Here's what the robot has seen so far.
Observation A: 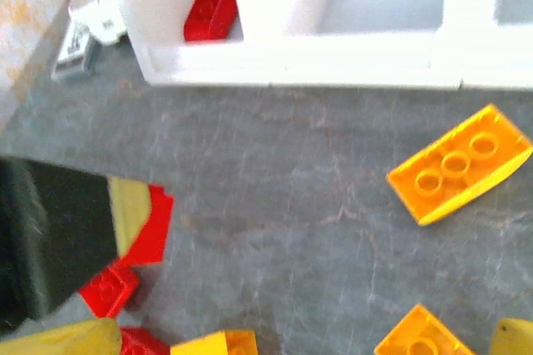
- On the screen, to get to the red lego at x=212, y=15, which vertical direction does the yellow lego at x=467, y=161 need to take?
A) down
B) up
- B)
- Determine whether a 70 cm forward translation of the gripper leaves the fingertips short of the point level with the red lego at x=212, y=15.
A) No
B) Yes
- A)
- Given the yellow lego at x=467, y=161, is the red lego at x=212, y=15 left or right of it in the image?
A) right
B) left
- B)
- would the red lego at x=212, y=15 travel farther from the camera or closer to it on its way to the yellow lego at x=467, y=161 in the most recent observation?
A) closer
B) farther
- A)
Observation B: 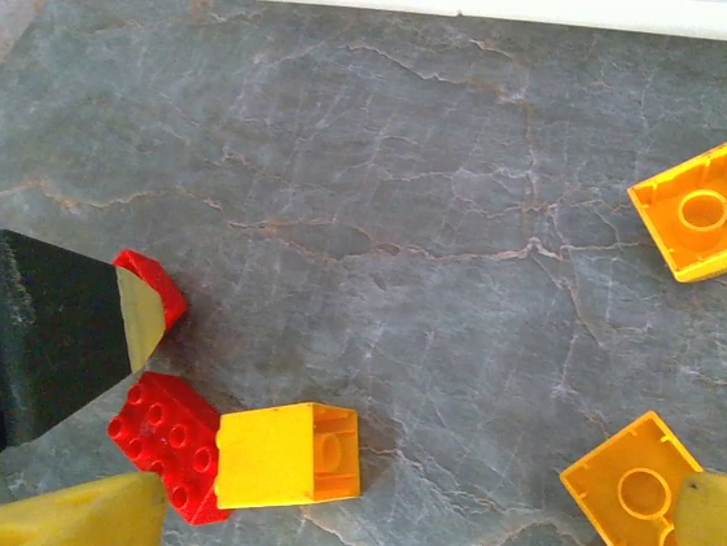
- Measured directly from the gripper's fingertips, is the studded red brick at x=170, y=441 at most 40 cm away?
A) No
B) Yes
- B)
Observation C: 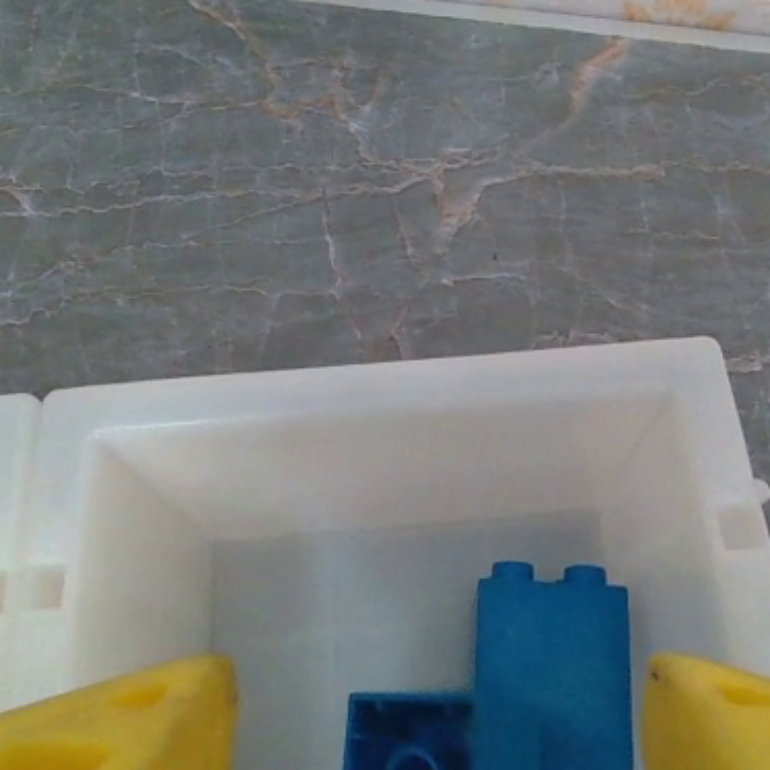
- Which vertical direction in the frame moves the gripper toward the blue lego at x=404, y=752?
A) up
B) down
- B)
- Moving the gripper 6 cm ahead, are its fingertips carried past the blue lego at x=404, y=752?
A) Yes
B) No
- A)
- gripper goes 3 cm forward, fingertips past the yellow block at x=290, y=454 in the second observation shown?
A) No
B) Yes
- A)
